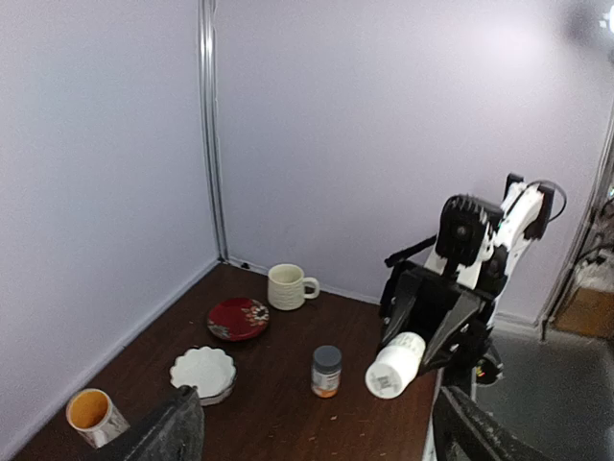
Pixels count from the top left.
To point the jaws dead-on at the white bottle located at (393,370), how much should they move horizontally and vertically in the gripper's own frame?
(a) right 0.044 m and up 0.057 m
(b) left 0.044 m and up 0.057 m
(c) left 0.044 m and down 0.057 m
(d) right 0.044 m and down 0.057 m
(d)
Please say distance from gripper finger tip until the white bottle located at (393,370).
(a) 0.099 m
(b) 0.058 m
(a)
